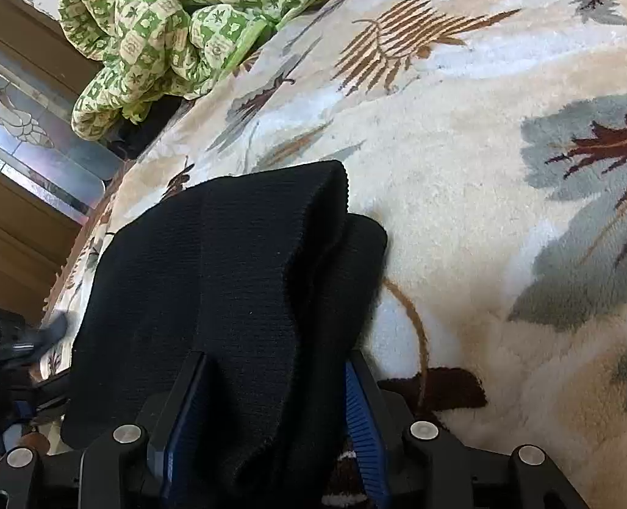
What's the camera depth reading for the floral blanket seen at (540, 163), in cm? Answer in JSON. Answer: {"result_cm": 11.9}
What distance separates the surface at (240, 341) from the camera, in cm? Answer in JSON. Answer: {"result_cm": 11.3}
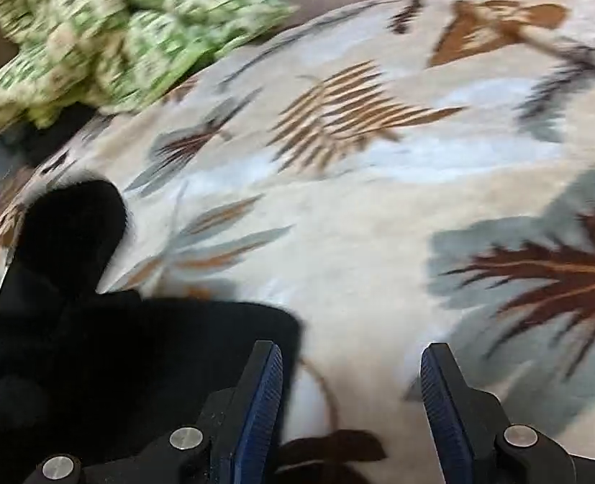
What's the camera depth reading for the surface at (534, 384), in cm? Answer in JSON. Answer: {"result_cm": 14.3}
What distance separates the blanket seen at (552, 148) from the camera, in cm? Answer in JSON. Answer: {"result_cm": 21.7}
